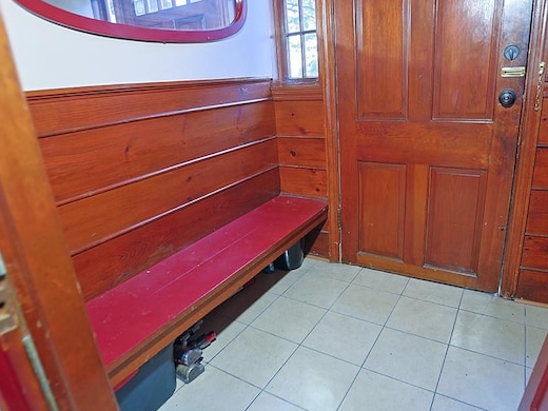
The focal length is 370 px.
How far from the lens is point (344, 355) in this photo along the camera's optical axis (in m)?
1.65

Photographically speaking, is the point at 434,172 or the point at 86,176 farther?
the point at 434,172

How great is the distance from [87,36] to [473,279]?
217 cm

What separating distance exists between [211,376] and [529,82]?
191 centimetres

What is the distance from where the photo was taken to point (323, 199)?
235cm

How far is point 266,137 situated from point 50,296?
1.88 meters

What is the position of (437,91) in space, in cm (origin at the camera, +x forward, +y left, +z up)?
(181, -83, 58)

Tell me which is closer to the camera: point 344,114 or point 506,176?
point 506,176

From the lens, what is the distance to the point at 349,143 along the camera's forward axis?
2145 millimetres

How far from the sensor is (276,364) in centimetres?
164

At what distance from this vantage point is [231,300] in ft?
6.98

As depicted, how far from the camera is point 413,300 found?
1.99 m

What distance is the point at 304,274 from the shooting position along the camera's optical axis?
2349mm

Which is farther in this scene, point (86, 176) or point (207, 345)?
point (207, 345)

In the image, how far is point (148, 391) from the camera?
55.7 inches

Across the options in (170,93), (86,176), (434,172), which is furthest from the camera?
(434,172)

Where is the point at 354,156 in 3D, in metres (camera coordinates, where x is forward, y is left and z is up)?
(2.15, -0.48, 0.29)

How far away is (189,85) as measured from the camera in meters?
1.72

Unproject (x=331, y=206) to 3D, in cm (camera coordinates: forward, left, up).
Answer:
(232, -37, 0)

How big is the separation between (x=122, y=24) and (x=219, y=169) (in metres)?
0.80

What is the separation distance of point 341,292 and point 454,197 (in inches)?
32.3

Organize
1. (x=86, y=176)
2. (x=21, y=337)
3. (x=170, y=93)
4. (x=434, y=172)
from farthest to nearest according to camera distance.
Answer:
(x=434, y=172), (x=170, y=93), (x=86, y=176), (x=21, y=337)

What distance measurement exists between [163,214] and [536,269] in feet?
6.13
